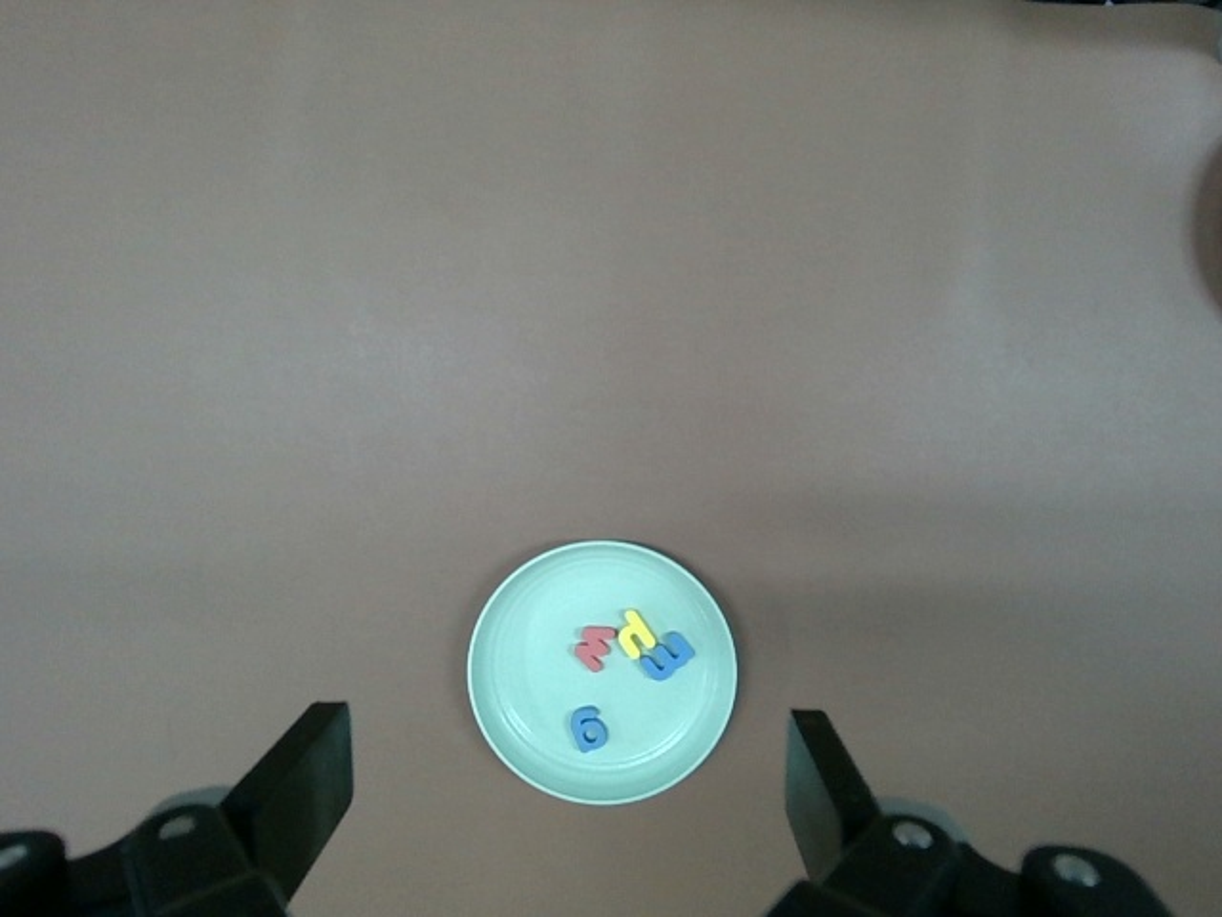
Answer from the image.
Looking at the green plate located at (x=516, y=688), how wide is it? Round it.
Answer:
20 centimeters.
